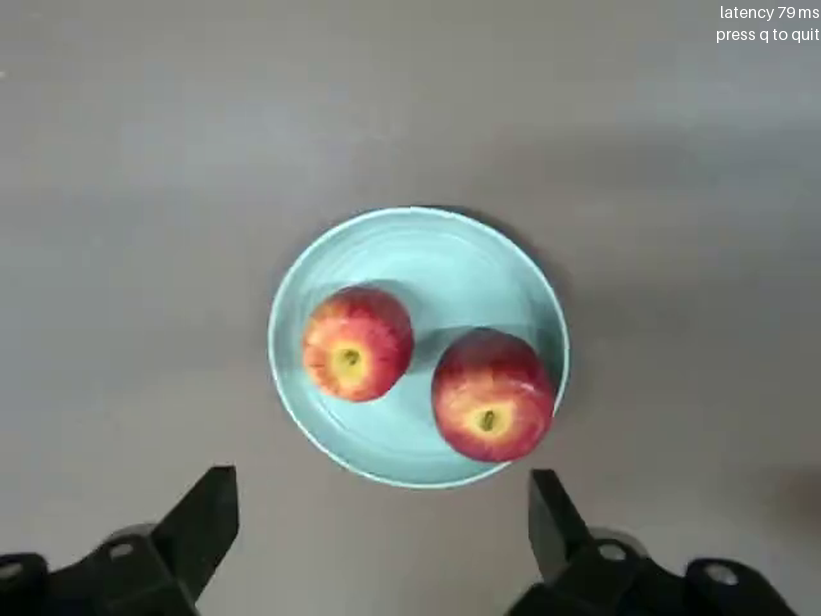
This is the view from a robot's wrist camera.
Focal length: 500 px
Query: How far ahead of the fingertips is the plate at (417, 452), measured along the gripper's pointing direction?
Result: 20.1 centimetres
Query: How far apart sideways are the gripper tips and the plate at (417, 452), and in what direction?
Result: 0.8 centimetres to the right
